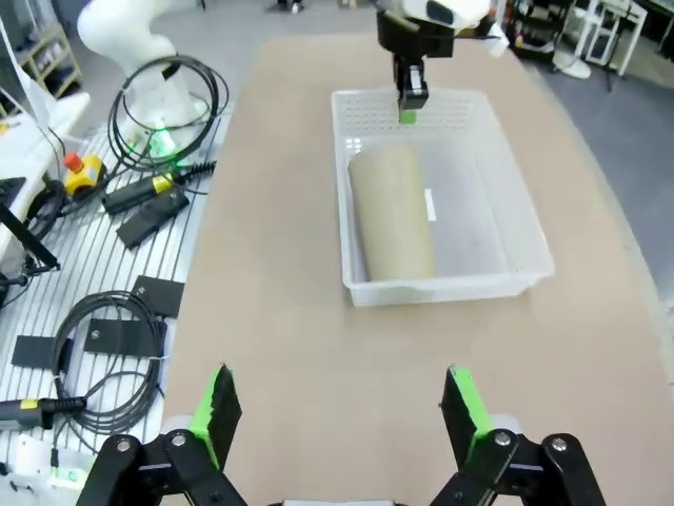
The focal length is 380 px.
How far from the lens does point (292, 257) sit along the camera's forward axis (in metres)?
0.445

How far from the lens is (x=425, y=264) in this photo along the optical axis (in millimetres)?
369

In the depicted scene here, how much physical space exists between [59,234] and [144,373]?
16.22 inches

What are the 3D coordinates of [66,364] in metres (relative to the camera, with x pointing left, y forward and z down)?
(0.454, 0.513, 0.165)

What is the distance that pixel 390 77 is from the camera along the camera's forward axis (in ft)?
2.134

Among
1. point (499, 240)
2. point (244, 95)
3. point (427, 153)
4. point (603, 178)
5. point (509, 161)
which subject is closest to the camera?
point (509, 161)

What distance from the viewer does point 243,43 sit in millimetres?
2459

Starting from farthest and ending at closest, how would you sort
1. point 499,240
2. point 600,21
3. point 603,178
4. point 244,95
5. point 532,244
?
point 600,21 > point 603,178 > point 244,95 > point 499,240 > point 532,244

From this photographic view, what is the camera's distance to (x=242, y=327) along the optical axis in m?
0.401

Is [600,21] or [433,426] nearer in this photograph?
[433,426]

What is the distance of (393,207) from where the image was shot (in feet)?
1.215

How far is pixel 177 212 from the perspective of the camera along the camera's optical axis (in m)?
0.678

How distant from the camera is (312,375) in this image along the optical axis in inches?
14.58

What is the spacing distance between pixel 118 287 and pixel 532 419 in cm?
65.2

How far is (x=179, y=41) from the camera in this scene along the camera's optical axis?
261.1 centimetres

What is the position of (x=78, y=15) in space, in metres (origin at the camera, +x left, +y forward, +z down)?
(3.059, 3.030, -2.944)

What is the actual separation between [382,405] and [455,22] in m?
0.371

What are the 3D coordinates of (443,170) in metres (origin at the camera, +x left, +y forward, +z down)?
(-0.149, 0.515, -0.134)

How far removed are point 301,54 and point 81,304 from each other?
0.641m

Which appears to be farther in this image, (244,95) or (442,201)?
(244,95)

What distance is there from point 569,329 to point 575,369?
0.049m

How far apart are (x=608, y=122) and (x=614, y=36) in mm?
1052

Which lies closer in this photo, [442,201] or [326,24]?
[442,201]
